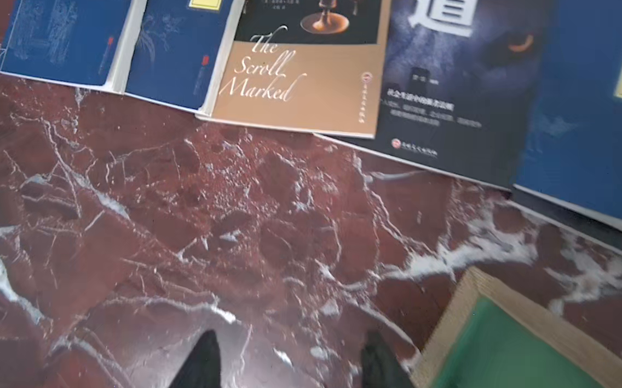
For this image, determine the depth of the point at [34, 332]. approx. 30.5 cm
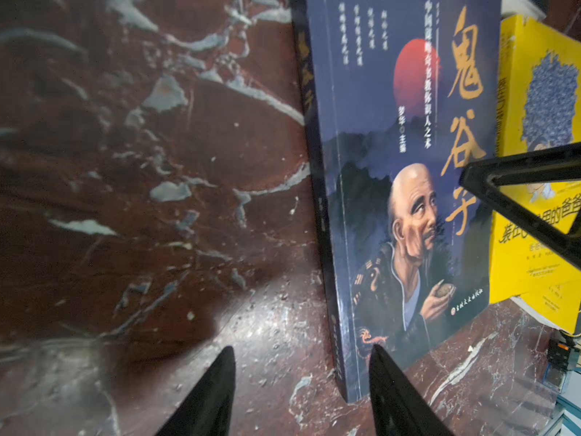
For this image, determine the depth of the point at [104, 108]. approx. 8.1 cm
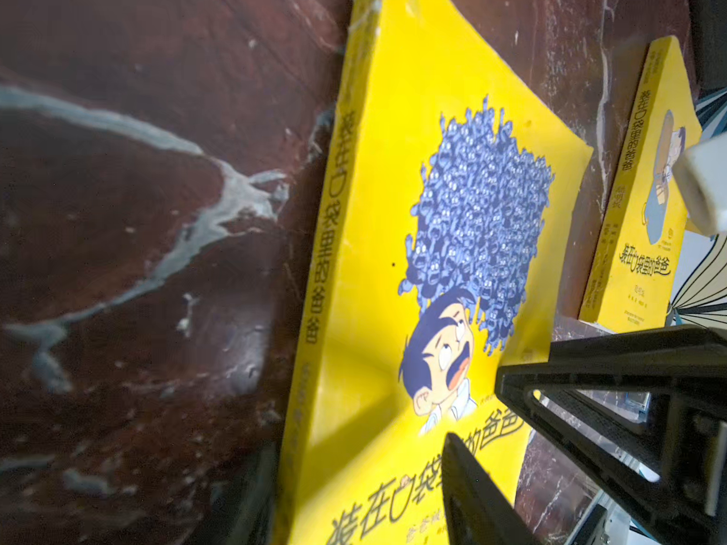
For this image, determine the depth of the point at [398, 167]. approx. 9.2 cm
